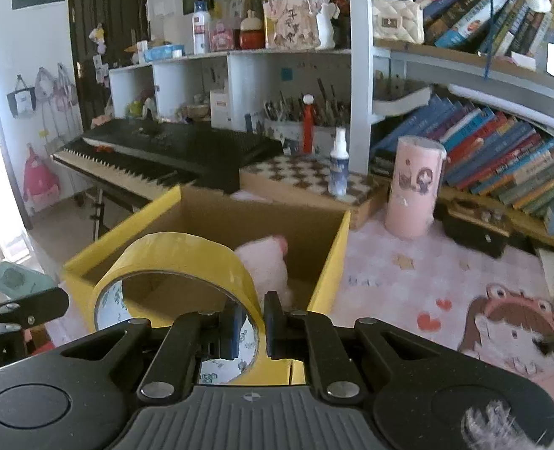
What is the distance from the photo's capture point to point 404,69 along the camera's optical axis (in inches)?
28.61

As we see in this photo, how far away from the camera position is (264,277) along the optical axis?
314mm

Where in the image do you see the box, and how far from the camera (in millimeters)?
(331, 264), 281 millimeters

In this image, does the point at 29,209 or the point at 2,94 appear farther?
the point at 29,209

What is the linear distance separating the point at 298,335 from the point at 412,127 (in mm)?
647

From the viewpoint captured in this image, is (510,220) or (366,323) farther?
(510,220)

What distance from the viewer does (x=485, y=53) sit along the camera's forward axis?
0.448 meters

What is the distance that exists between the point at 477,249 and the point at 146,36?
162.2 centimetres

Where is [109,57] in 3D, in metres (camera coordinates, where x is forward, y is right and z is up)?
(1.548, -1.013, 1.043)

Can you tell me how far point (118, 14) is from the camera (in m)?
1.344

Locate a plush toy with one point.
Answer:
(266,264)

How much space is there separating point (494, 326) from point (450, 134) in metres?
0.404

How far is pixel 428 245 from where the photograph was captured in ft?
1.641

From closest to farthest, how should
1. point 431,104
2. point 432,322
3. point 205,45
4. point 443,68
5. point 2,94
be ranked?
point 432,322 < point 431,104 < point 443,68 < point 205,45 < point 2,94

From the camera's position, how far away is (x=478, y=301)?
37.6 centimetres

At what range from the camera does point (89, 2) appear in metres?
1.472

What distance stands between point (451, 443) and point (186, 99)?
1.304 metres

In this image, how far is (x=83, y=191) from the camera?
2.335 meters

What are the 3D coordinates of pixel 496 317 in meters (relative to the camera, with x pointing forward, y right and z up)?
(0.344, 0.307, -0.126)
